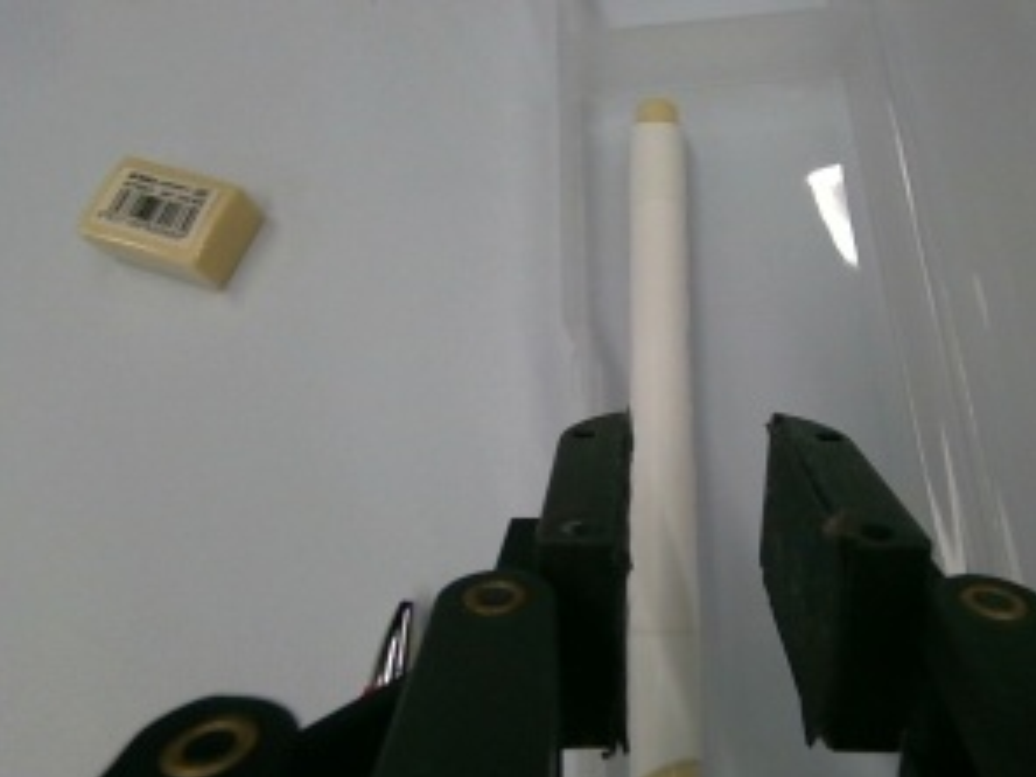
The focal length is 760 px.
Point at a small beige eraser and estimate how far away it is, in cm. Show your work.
Position in the image: (173, 218)
Endpoints: (97, 195), (246, 245)
Size in the image = sqrt((246 - 97)^2 + (245 - 195)^2) = 157 px
Real size ≈ 3.5 cm
Depth = focal length * real size / size in the image = 760 * 3.5 / 157 = 16.9 cm
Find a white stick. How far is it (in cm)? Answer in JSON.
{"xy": [663, 509], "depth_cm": 14.5}
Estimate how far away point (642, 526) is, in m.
0.144
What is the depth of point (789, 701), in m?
0.140
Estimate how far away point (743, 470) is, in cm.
15.6
